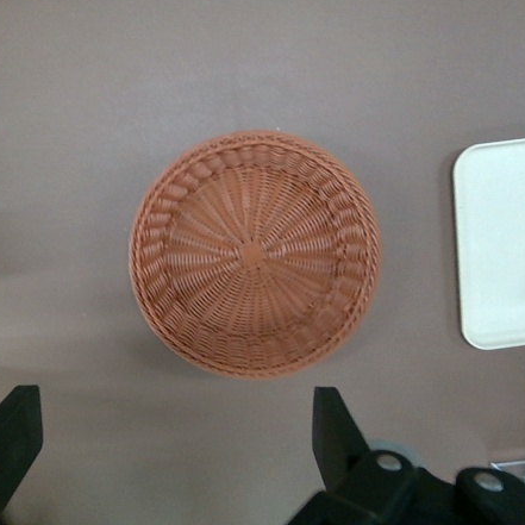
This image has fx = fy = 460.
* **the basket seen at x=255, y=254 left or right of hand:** right
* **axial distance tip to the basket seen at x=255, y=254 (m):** 0.415
